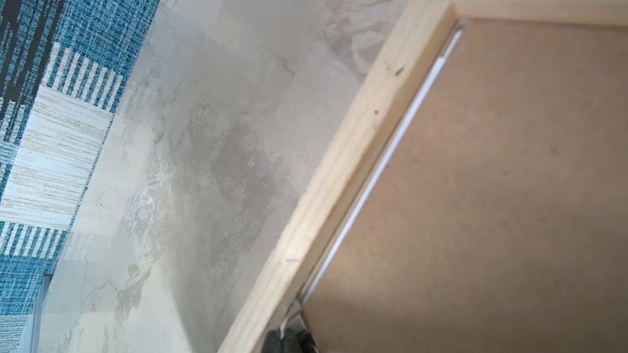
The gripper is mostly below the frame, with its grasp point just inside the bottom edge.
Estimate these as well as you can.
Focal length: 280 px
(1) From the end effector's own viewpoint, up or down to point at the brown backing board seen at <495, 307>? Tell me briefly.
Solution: Go up.
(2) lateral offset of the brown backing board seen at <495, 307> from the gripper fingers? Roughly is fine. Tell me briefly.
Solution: About 5 cm to the right, I think.
